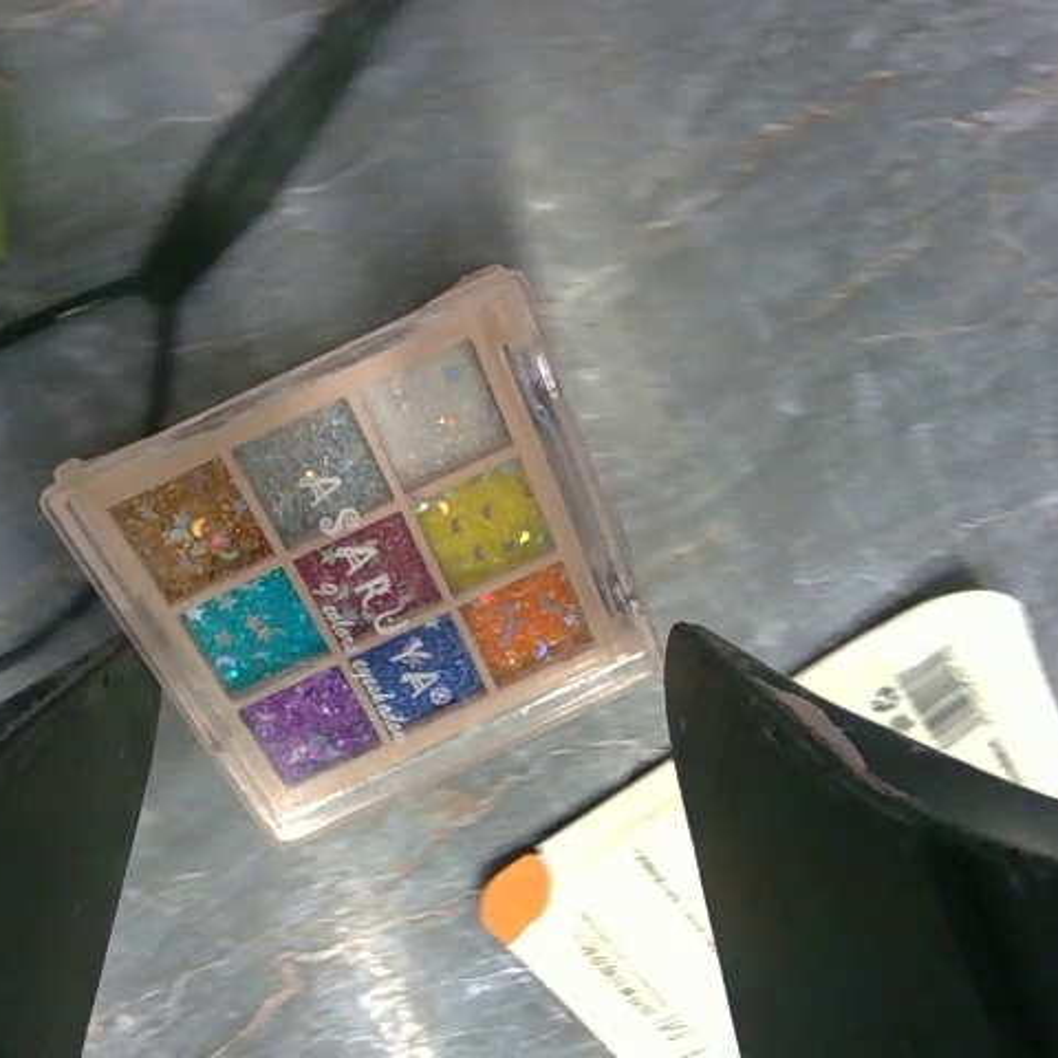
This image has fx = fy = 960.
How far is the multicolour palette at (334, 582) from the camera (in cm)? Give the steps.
Physical size ≈ 7.1 cm
Edges: (156, 665), (586, 467)
Size in the image = √((586 − 156)² + (665 − 467)²) = 473 px
Depth = focal length × physical size ÷ size in the image = 960 × 7.1 ÷ 473 = 14.4 cm
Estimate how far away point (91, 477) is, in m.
0.13
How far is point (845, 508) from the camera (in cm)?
16.0
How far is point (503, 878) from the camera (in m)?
0.18
